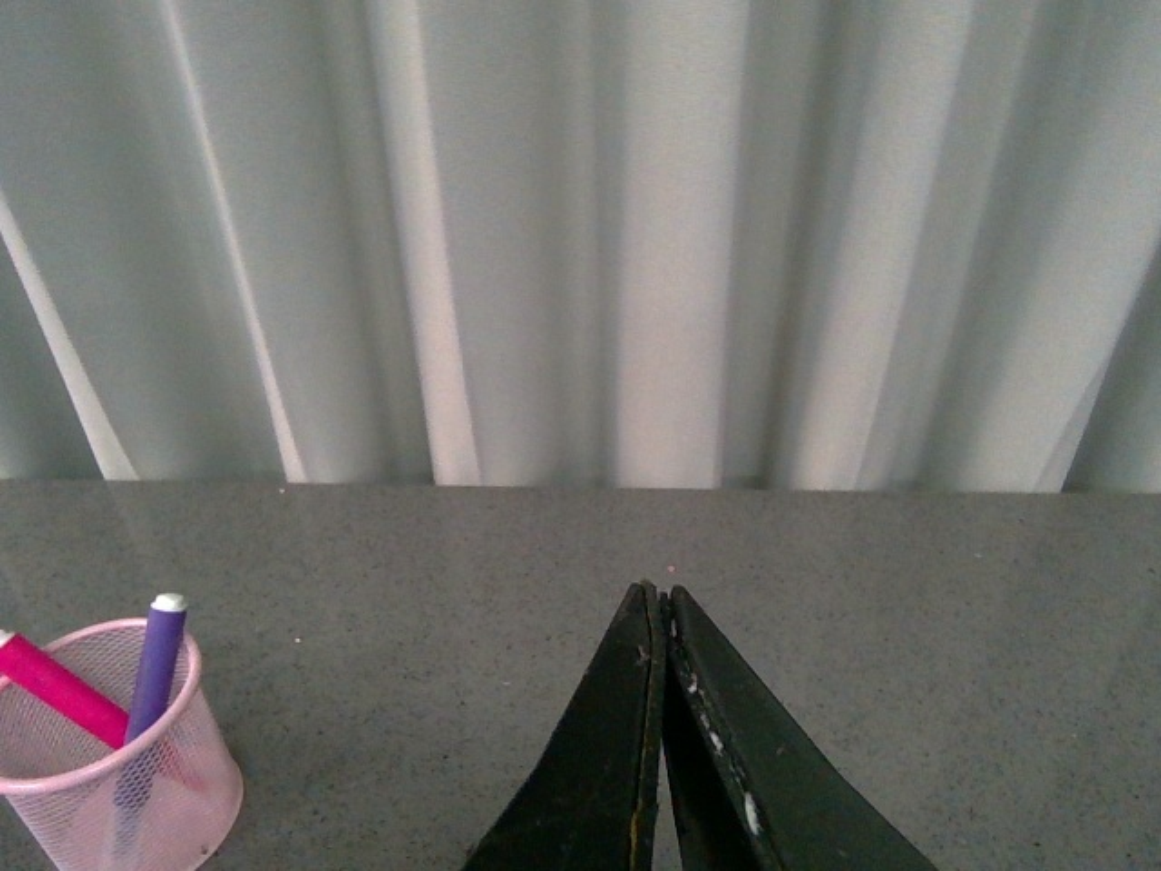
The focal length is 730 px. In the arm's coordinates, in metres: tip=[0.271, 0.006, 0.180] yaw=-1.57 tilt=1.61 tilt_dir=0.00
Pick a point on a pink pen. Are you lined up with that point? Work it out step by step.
Pink pen: at (26, 663)
Spot straight below the gripper: below the image
Error right in the image ≈ -0.247 m
Error up in the image ≈ 0.145 m
Image right, in the arm's axes = (cos(yaw), sin(yaw)) = (cos(-1.57), sin(-1.57)) = (0.001, -1.000)
Image up, in the arm's axes = (-sin(yaw), cos(yaw)) = (1.000, 0.001)
Move = error right * image right + error up * image up = -0.247 * (0.001, -1.000) + 0.145 * (1.000, 0.001) = (0.145, 0.247) m
Goal = tip + move = (0.271, 0.006) + (0.145, 0.247) = (0.416, 0.253) m
Distance to move = sqrt(0.145^2 + 0.247^2) = 0.286 m
Lined up (within 0.02 m)? 0.286 >= 0.02, so no
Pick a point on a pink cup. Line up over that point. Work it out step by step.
Pink cup: at (151, 806)
Spot straight below the gripper: below the image
Error right in the image ≈ -0.198 m
Error up in the image ≈ 0.120 m
Image right, in the arm's axes = (cos(yaw), sin(yaw)) = (cos(-1.57), sin(-1.57)) = (0.001, -1.000)
Image up, in the arm's axes = (-sin(yaw), cos(yaw)) = (1.000, 0.001)
Move = error right * image right + error up * image up = -0.198 * (0.001, -1.000) + 0.120 * (1.000, 0.001) = (0.120, 0.198) m
Goal = tip + move = (0.271, 0.006) + (0.120, 0.198) = (0.391, 0.204) m
Distance to move = sqrt(0.120^2 + 0.198^2) = 0.232 m
Lined up before moving (within 0.02 m)? 0.232 >= 0.02, so no
